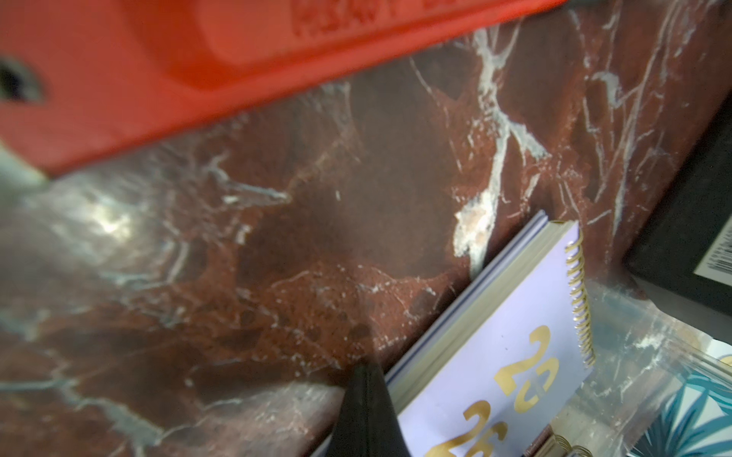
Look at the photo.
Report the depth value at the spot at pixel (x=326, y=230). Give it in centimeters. 7 cm
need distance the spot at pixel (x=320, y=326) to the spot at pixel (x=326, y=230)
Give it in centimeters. 3 cm
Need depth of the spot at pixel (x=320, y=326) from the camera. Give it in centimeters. 8 cm
